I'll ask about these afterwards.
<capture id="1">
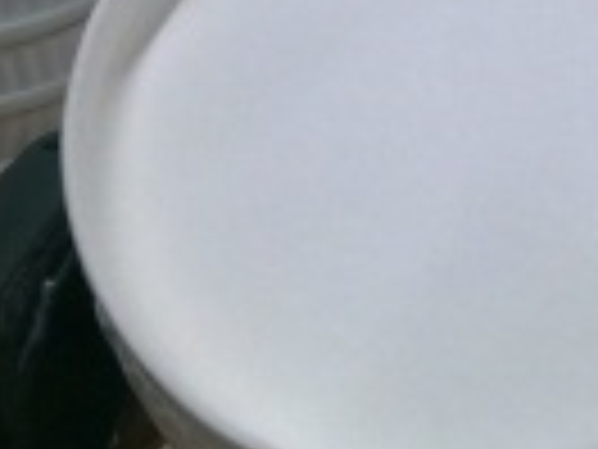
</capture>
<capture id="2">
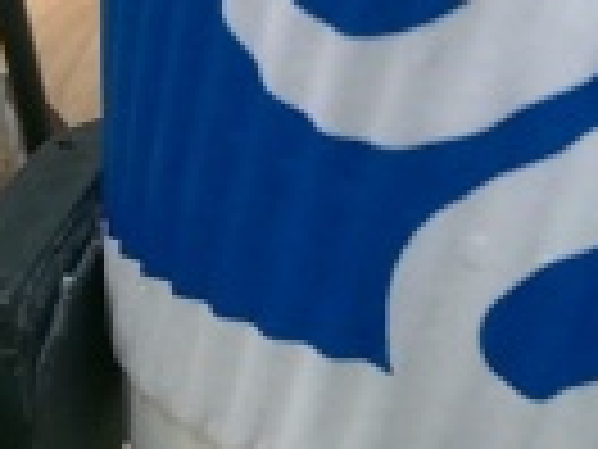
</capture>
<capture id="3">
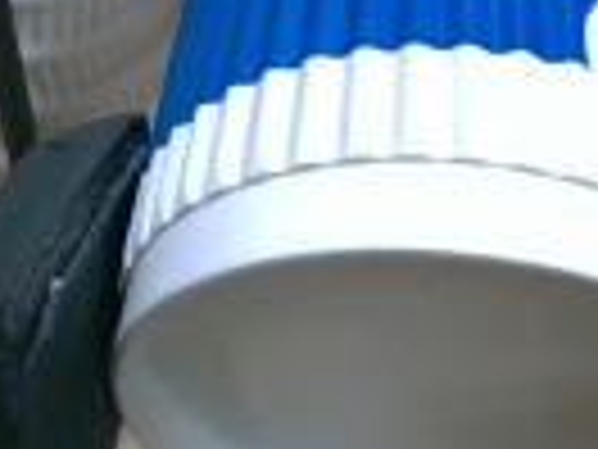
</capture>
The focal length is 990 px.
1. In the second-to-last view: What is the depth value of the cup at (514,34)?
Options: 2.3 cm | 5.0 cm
5.0 cm
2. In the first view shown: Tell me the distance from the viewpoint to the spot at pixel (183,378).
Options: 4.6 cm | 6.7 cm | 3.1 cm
6.7 cm
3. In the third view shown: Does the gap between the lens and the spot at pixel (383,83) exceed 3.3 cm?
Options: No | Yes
Yes
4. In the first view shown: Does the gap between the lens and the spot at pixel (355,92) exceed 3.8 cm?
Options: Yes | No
Yes
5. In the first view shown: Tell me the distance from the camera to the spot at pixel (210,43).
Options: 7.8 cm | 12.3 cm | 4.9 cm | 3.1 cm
7.8 cm
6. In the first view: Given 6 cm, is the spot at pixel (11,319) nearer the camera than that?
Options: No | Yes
No
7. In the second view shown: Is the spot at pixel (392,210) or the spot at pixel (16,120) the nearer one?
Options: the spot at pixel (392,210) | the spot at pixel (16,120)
the spot at pixel (392,210)
